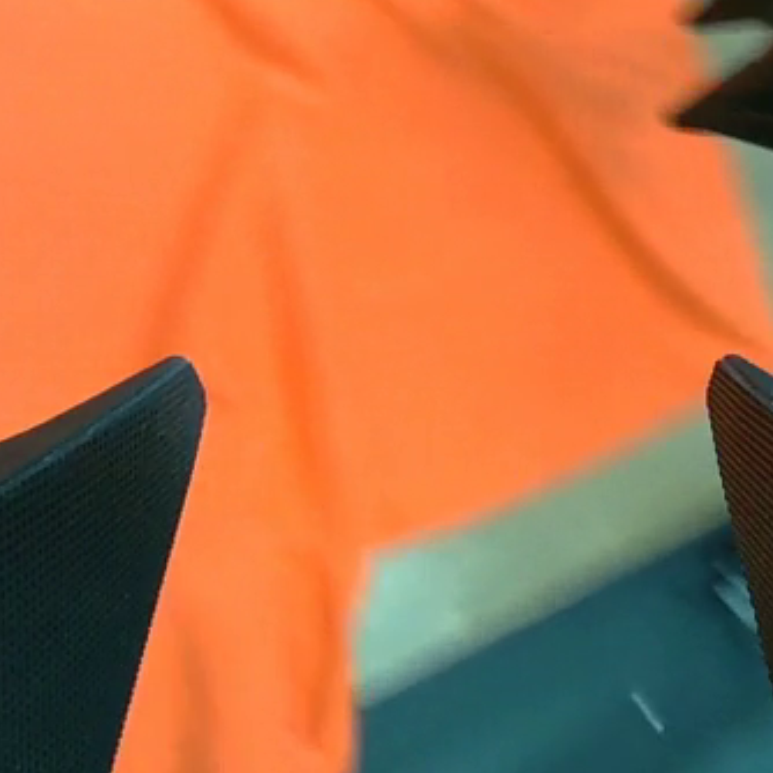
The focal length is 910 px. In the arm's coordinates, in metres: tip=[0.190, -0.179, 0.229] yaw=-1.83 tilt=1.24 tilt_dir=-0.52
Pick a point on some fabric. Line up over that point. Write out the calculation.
Fabric: at (227, 35)
Going straight down, the gripper lands at: (104, 447)
Gap right in the picture: about 0.030 m
Gap up in the picture: about 0.171 m
Picture right, in the arm's axes = (cos(yaw), sin(yaw)) = (cos(-1.83), sin(-1.83)) = (-0.256, -0.967)
Picture up, in the arm's axes = (-sin(yaw), cos(yaw)) = (0.967, -0.256)
Move = gap right * picture right + gap up * picture up = 0.030 * (-0.256, -0.967) + 0.171 * (0.967, -0.256) = (0.158, -0.073) m
Target = tip + move = (0.190, -0.179) + (0.158, -0.073) = (0.348, -0.252) m
Length of the move = sqrt(0.158^2 + (-0.073)^2) = 0.174 m
Lined up already (within 0.02 m)? 0.174 >= 0.02, so no
